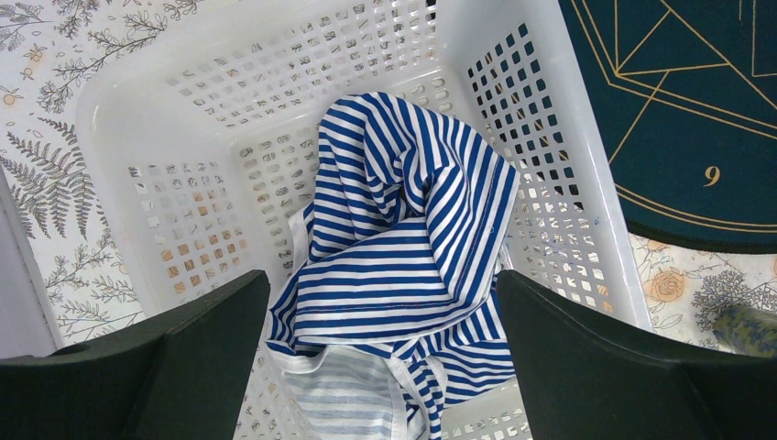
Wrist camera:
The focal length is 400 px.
<question>How far should the hand move laterally to line up with the white basket near x=201, y=112? Give it in centimetres. Leave out the unit. Positive means left.</question>
<answer>+12.6</answer>
<question>Would the gripper still be short of the white basket near x=201, y=112 after advancing 7 cm in the direction it points?</question>
<answer>Yes.</answer>
